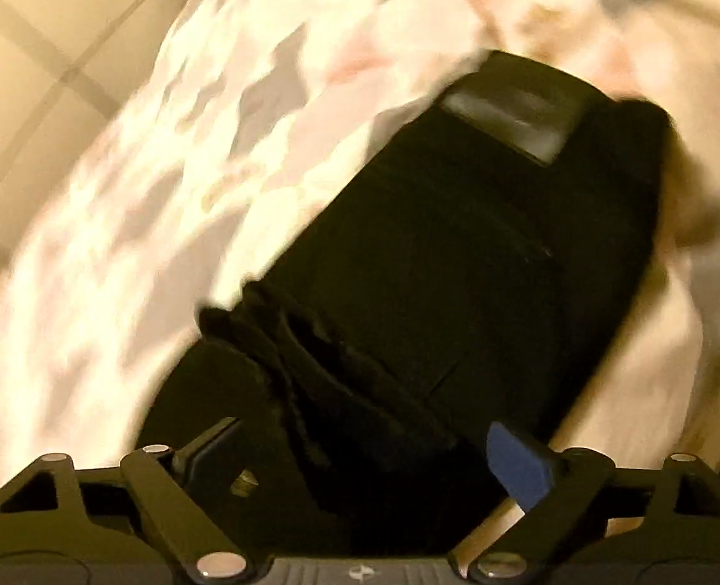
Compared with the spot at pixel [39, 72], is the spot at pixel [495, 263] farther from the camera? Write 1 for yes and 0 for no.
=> 0
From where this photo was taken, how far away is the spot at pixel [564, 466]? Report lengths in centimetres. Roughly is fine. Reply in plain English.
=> Close to 8 centimeters.
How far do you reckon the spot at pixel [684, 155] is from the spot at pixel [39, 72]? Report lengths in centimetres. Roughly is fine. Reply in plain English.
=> Best guess: 225 centimeters.
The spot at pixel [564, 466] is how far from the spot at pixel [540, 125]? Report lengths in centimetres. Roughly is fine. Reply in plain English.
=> The distance is about 18 centimeters.
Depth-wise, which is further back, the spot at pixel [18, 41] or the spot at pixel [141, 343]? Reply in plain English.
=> The spot at pixel [18, 41] is the farther one.
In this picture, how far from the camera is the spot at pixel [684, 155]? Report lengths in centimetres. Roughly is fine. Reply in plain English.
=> That's 19 centimeters.
